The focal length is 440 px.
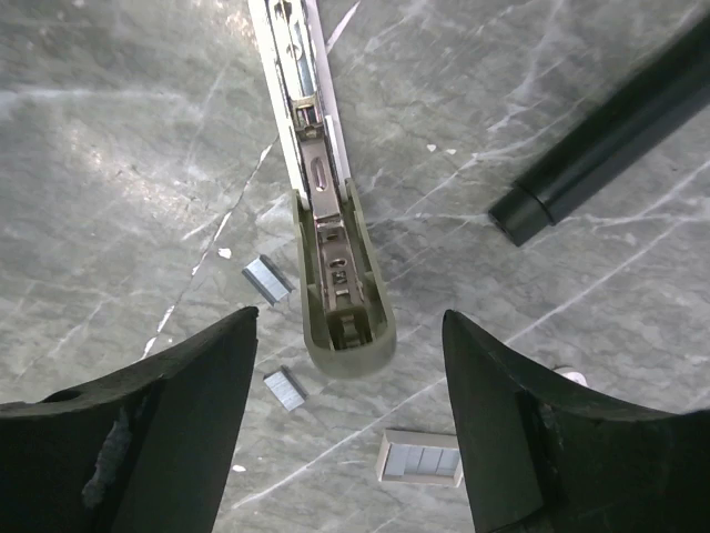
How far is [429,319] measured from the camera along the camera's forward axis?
0.840 feet

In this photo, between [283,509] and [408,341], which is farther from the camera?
[283,509]

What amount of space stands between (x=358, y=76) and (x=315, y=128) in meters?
0.04

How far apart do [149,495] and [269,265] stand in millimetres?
164

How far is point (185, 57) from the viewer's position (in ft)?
0.66

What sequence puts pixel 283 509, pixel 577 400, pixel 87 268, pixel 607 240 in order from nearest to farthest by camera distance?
pixel 577 400
pixel 87 268
pixel 607 240
pixel 283 509

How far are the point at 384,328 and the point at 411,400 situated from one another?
15.5cm

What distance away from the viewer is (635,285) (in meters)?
0.26

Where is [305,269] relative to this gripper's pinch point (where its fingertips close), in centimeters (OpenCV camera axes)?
(-1.6, -1.7, 1.2)

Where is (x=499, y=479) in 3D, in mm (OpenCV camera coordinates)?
(26, 41, 84)

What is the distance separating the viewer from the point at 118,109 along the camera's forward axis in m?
0.21

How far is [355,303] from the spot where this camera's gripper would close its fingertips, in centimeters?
1.5

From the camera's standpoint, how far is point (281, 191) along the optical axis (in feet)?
0.74

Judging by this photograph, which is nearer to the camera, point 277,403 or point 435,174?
point 435,174

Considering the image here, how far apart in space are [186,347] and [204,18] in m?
0.16

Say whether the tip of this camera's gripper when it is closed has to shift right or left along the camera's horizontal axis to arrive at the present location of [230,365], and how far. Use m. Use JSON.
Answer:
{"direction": "left", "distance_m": 0.031}

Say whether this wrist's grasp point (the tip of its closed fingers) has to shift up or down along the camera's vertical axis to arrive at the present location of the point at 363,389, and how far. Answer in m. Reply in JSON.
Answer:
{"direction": "down", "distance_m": 0.058}

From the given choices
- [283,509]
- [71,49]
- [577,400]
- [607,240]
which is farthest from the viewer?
[283,509]

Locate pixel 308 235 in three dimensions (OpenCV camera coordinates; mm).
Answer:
(-23, -12, 183)

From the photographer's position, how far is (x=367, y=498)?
0.29m

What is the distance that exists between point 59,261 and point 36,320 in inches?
1.49

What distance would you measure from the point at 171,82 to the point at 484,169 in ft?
0.53

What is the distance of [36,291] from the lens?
0.749ft

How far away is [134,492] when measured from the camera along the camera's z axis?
0.237 feet

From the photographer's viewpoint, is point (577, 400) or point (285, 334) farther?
point (285, 334)

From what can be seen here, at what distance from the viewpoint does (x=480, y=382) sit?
0.319ft

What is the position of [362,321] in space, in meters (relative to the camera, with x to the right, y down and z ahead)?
(0.000, 0.017, 0.132)
